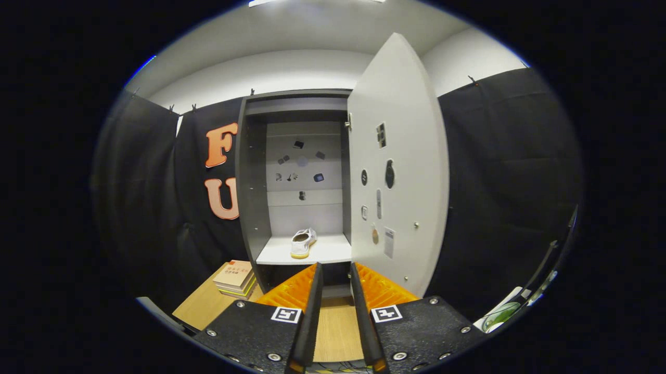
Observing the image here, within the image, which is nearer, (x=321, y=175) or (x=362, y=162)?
(x=362, y=162)

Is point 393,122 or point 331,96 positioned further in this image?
point 331,96

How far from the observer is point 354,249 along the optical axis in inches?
20.29

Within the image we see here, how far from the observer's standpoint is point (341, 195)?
2.686ft

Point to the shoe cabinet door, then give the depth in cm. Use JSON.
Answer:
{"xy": [398, 171], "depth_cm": 25.7}

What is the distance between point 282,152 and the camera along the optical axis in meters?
0.774

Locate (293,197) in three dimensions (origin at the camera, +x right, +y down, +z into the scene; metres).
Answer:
(-0.207, 0.021, 0.788)

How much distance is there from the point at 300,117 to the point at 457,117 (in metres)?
0.969

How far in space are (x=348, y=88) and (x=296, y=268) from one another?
139.5cm

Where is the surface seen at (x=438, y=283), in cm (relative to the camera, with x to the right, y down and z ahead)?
(76.1, 78.1, 94.7)

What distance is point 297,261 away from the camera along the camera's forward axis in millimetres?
518

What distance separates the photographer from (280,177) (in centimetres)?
77.6

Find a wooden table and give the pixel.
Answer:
(335, 326)

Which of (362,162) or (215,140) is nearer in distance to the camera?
(362,162)

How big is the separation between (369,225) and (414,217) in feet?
0.582

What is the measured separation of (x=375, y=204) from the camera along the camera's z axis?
1.150 ft

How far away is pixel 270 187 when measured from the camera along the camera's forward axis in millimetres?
768

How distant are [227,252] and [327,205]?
0.867m

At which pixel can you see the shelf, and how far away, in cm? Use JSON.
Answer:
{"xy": [328, 252], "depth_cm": 58.5}

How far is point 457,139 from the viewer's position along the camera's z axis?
0.839 metres
